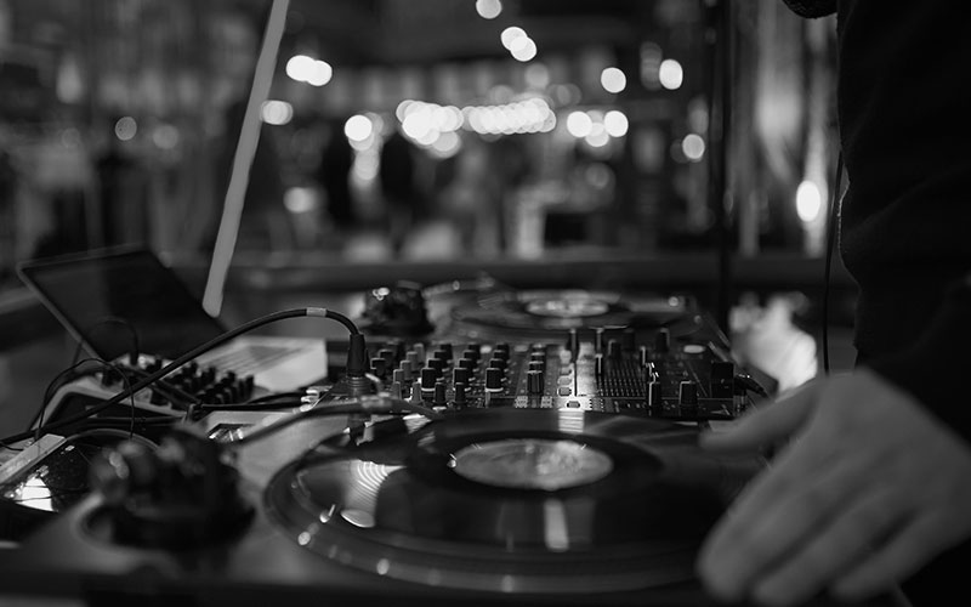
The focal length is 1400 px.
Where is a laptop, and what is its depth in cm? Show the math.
Pixel: (160, 316)
Edges: (17, 267), (325, 374)
Size in pixels = √((325 - 17)² + (374 - 267)²) = 326 px
True size ≈ 33.1 cm
Depth = focal length · true size / size in pixels = 1400 · 33.1 / 326 = 142.1 cm
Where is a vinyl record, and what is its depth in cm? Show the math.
Pixel: (510, 500)
Edges: (266, 500), (743, 482)
Size in pixels = √((743 - 266)² + (500 - 482)²) = 477 px
True size ≈ 30.5 cm
Depth = focal length · true size / size in pixels = 1400 · 30.5 / 477 = 89.5 cm
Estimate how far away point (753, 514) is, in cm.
81.7
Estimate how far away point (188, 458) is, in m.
0.87
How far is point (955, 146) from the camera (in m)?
1.00
